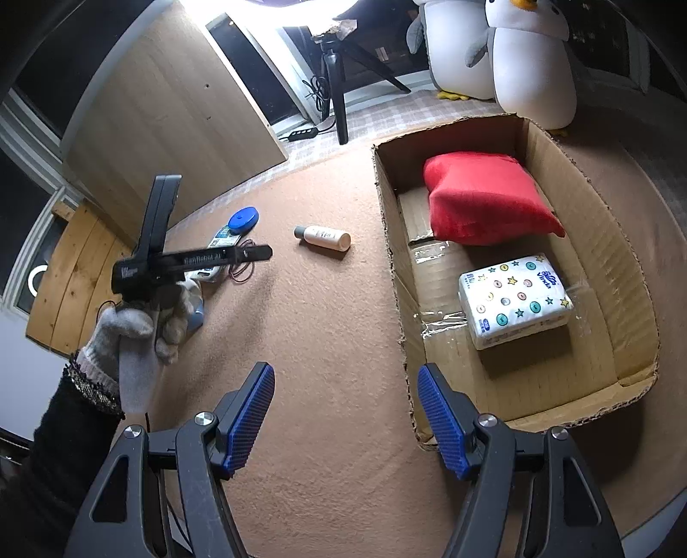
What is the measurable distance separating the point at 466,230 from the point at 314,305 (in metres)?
0.150

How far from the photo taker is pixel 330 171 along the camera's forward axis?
332mm

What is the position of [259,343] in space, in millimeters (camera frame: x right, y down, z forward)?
(-86, 46, 257)

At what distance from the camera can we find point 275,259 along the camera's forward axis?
0.980ft

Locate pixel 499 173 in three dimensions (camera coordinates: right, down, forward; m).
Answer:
(0.122, -0.098, 0.166)

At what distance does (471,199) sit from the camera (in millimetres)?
158

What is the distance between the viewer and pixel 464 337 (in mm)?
174

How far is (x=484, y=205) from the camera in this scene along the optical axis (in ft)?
0.508

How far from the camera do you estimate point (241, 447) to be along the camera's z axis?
0.071m

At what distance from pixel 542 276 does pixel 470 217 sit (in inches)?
2.52

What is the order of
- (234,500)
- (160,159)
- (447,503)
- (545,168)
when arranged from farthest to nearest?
(160,159), (234,500), (545,168), (447,503)

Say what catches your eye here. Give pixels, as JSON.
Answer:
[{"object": "cardboard box", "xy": [601, 240]}]

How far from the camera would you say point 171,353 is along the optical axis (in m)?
0.218

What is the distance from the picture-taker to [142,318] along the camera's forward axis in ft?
0.598

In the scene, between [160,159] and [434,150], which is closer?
[434,150]

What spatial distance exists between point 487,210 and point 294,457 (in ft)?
0.796

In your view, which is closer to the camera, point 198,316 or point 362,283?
point 362,283

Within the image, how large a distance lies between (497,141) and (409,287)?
0.599 ft
